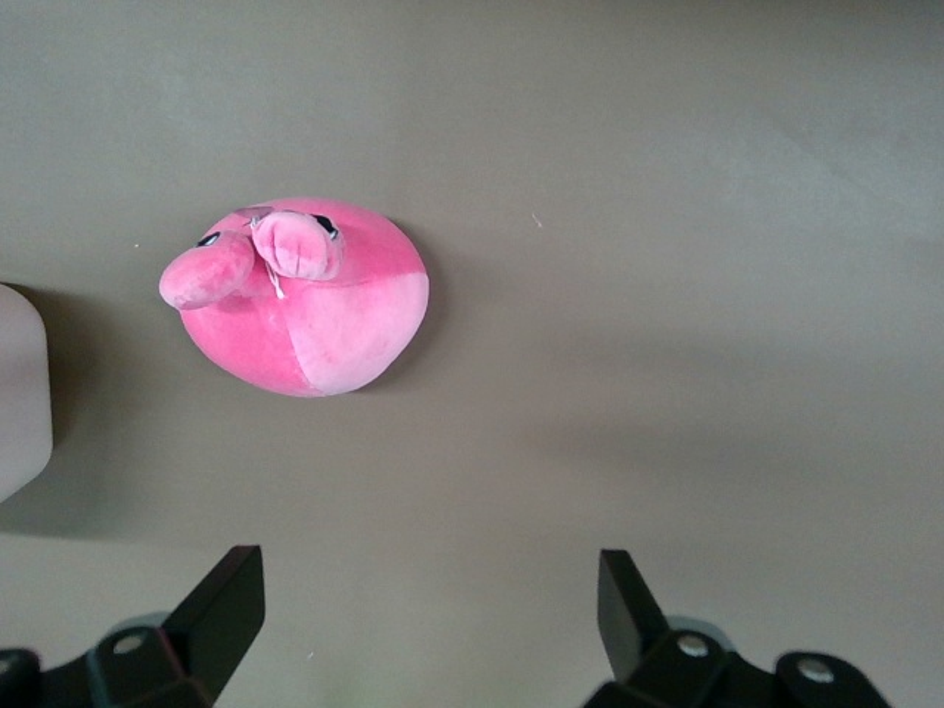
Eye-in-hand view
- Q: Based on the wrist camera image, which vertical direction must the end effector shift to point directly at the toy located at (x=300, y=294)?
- Going by the hand-eye camera, the hand must shift toward the toy located at (x=300, y=294) up.
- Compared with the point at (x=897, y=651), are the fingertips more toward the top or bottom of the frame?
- The fingertips are nearer the top of the frame than the point at (x=897, y=651).
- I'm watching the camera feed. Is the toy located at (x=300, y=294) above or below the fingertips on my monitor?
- In the shot, the toy located at (x=300, y=294) is above the fingertips.
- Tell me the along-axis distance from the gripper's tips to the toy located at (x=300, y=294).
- Along where the gripper points, the separation between its tips and the toy located at (x=300, y=294) is 223 millimetres.
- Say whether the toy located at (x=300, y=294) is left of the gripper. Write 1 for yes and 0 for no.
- 1
